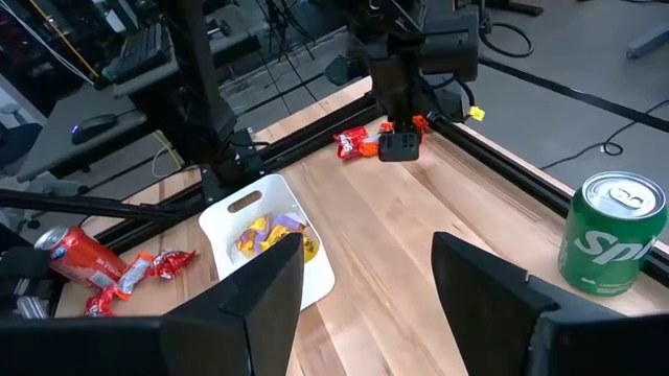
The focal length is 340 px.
Say the depth of the surface at column 144, row 177. Roughly is fine.
Answer:
About 2.6 m.
The surface at column 558, row 210 is how far from the camera? Roughly is fine.
Answer:
About 0.4 m.
What is the depth value of the surface at column 642, row 30? Roughly is fine.
Answer:
About 2.1 m.
Please tell me whether the surface at column 635, row 26 or the surface at column 504, row 224 is farther from the camera.
Answer:
The surface at column 635, row 26.
For the log: distance between the surface at column 330, row 119 and the surface at column 558, row 210? Roughly is fine.
Answer:
About 0.5 m.
depth check: the surface at column 114, row 17 vs the surface at column 330, row 119, which is farther
Answer:
The surface at column 114, row 17.
Please determine how far apart the surface at column 635, row 26 and the surface at column 144, row 177 are. Roughly is fine.
Answer:
About 3.6 m.
